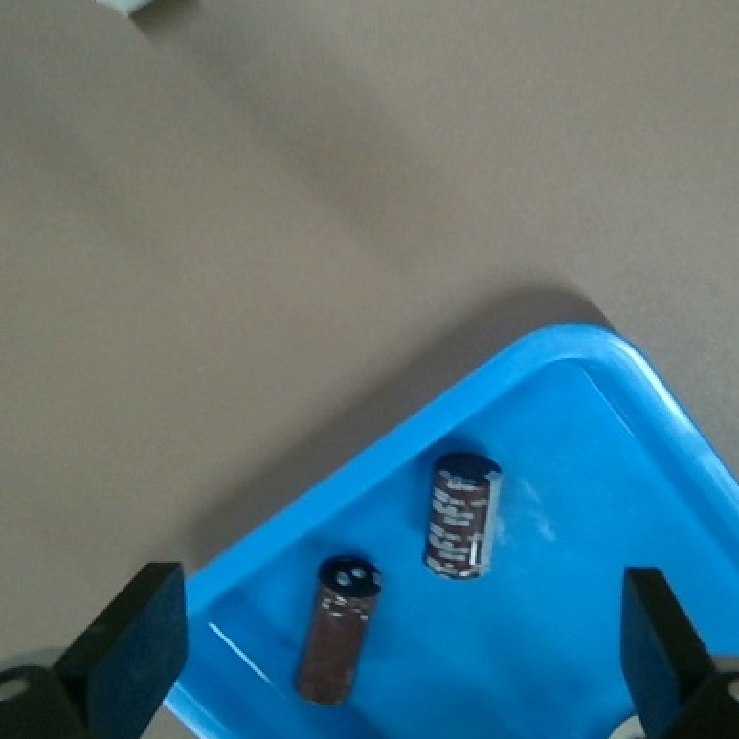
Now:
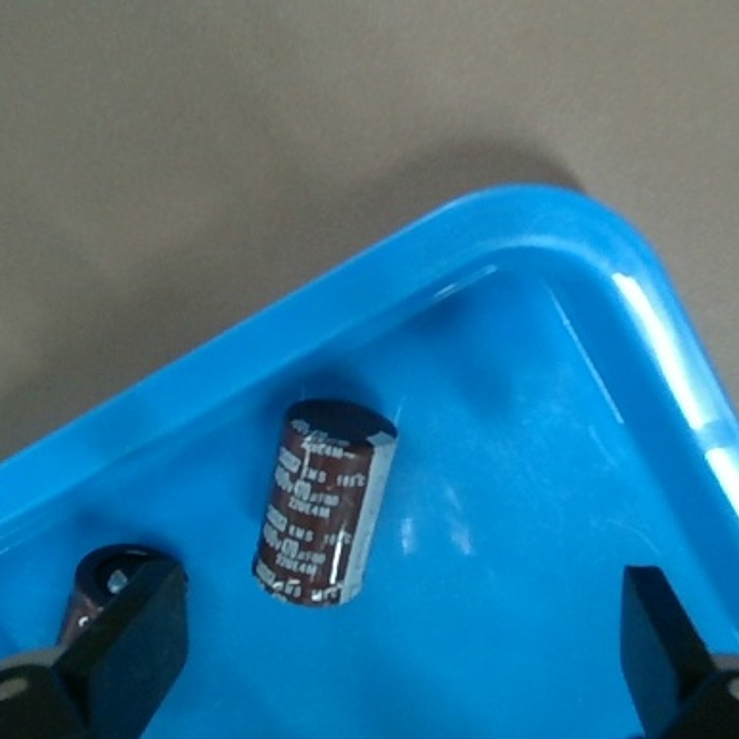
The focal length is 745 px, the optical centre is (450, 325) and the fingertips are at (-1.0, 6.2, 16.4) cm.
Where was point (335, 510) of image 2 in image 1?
[472, 521]
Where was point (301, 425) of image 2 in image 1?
[445, 474]
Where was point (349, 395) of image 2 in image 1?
[471, 449]
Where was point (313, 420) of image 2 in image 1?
[452, 469]
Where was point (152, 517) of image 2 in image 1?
[352, 538]
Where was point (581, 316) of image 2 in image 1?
[607, 388]
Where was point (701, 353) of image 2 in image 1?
[681, 409]
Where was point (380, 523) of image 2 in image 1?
[497, 525]
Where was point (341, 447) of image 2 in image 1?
[471, 484]
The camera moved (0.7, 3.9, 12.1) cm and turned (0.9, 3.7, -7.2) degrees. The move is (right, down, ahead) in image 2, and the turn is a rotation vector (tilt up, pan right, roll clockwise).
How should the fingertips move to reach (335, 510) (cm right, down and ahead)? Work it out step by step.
In image 1: (472, 521)
Lens distortion: small
Corrected for the turn = (472, 521) rotated by (-0.9, -3.7, 7.2) degrees = (398, 532)
Disparity in x = 398 − 335 = 63 px
Pixels from centre = 398 − 450 = -52 px
Depth = (focal length × move right − pixels from centre × move ahead) / disparity = (745 × 0.7 − (-52) × 12.1) / 63 = (521.5 − (-629.2)) / 63 = 1150.7 / 63 = 18.3 cm
Right of the camera = (x − centre x) × depth / focal length = (335 − 450) × 18.3 / 745 = -2.8 cm
Down from the camera = (y − centre y) × depth / focal length = (510 − 325) × 18.3 / 745 = 4.5 cm
Offset = (right, down, depth) − fingertips = (-2.8, 4.5, 18.3) − (-1.0, 6.2, 16.4) = (-1.8, -1.7, 1.9) cm
Would the fingertips close on that exact spot? no
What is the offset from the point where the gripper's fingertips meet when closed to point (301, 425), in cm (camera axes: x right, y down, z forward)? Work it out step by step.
In image 1: (445, 474)
Lens distortion: small
Corrected for the turn = (445, 474) rotated by (-0.9, -3.7, 7.2) degrees = (377, 482)
Disparity in x = 377 − 301 = 76 px
Pixels from centre = 377 − 450 = -73 px
Depth = (focal length × move right − pixels from centre × move ahead) / disparity = (745 × 0.7 − (-73) × 12.1) / 76 = (521.5 − (-883.3)) / 76 = 1404.8 / 76 = 18.5 cm
Right of the camera = (x − centre x) × depth / focal length = (301 − 450) × 18.5 / 745 = -3.7 cm
Down from the camera = (y − centre y) × depth / focal length = (425 − 325) × 18.5 / 745 = 2.5 cm
Offset = (right, down, depth) − fingertips = (-3.7, 2.5, 18.5) − (-1.0, 6.2, 16.4) = (-2.7, -3.7, 2.1) cm
Would the fingertips close on that exact spot? no
